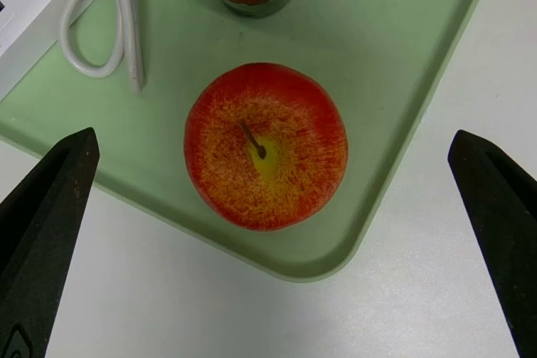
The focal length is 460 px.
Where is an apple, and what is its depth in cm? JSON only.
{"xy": [264, 129], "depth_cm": 19.9}
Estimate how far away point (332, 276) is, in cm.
26.5
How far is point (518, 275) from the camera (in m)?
0.085
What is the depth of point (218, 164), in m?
0.202
